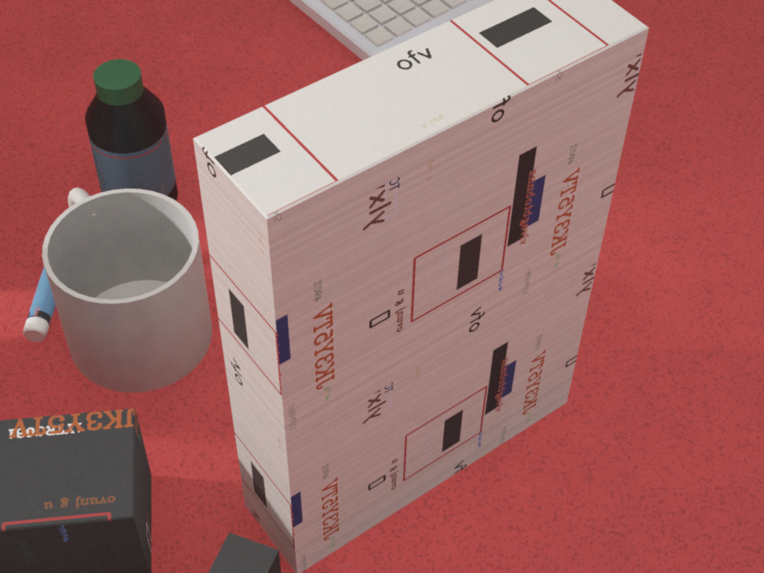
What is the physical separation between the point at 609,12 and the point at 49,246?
359 millimetres

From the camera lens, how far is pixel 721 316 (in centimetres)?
80.7

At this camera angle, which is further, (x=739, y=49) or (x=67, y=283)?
(x=739, y=49)

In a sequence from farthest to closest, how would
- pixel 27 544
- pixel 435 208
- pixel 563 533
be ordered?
pixel 563 533
pixel 27 544
pixel 435 208

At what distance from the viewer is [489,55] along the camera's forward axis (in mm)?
528

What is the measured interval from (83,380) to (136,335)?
7.0 cm

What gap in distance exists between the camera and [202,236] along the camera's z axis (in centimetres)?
84.7

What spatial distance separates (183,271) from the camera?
0.713 metres

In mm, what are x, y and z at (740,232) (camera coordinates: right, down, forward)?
(247, -37, 856)

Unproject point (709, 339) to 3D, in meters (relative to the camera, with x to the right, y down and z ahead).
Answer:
(0.210, 0.034, 0.795)

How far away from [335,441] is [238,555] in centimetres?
9.0

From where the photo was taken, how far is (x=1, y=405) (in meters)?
0.756

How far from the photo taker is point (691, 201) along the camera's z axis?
874 mm

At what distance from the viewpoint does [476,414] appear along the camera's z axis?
692mm

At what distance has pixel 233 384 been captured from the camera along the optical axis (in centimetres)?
61.4

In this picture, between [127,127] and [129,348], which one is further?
[127,127]

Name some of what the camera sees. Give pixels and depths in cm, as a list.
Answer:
- box [412, 257]: 54.6 cm

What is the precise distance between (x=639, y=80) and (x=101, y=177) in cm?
41.5
